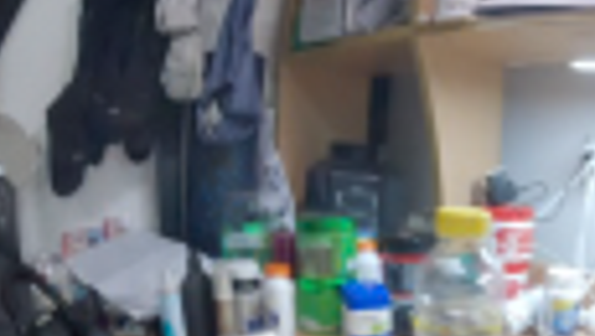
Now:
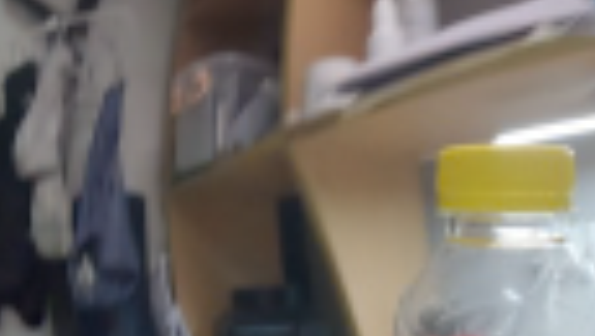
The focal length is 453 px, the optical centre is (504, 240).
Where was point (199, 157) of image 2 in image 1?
[325, 33]
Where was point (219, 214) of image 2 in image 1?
[324, 81]
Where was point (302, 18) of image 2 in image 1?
out of view
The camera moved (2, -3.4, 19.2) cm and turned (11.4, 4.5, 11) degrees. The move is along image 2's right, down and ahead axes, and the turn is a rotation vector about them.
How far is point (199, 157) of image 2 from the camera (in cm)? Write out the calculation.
In image 1: (325, 33)
Lens distortion: too large to triangulate
Estimated depth ≈ 56.1 cm
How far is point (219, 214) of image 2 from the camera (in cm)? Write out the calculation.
In image 1: (324, 81)
Lens distortion: too large to triangulate
Estimated depth ≈ 73.7 cm
